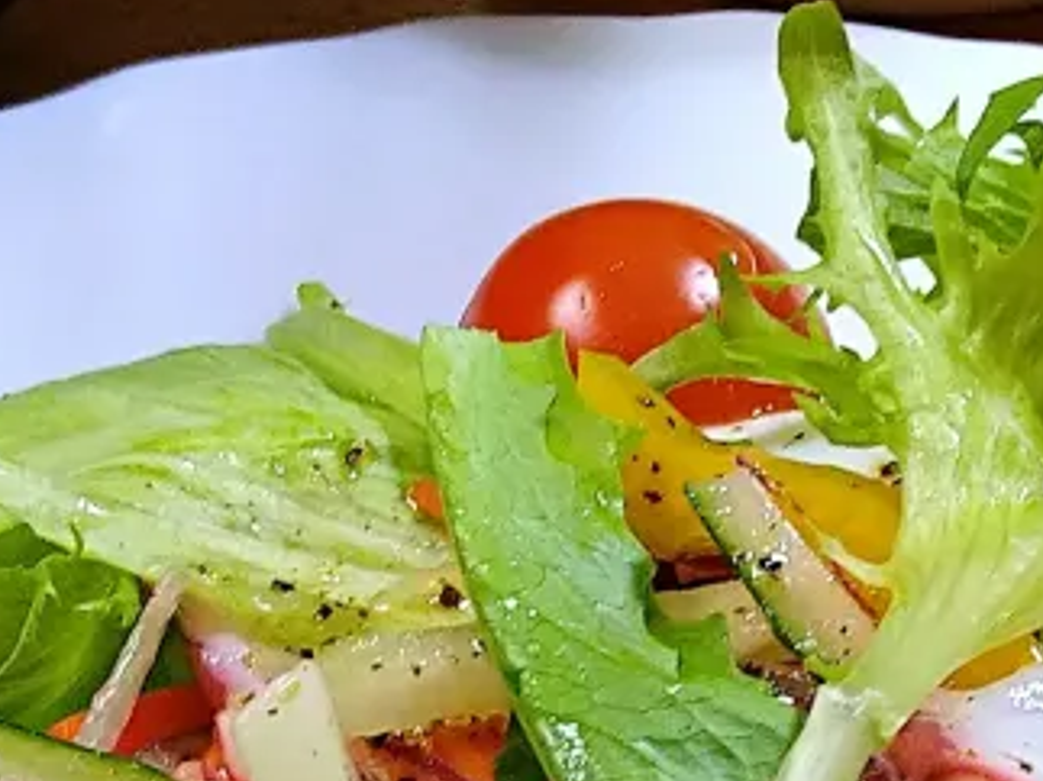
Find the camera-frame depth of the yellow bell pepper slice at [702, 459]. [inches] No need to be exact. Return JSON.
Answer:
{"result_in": 10}
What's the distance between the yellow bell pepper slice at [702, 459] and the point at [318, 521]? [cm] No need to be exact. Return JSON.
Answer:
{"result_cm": 2}
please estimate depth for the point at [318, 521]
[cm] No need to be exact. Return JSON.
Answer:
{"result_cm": 25}
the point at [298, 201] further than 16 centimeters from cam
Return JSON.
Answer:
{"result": true}
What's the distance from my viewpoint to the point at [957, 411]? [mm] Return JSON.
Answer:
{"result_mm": 250}
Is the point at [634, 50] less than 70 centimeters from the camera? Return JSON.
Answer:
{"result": true}
